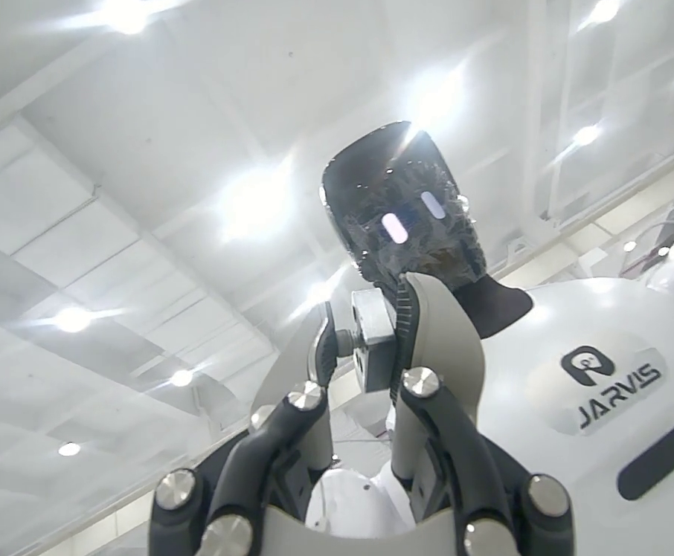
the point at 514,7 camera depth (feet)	9
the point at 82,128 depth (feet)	9
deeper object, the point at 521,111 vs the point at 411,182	point at 521,111
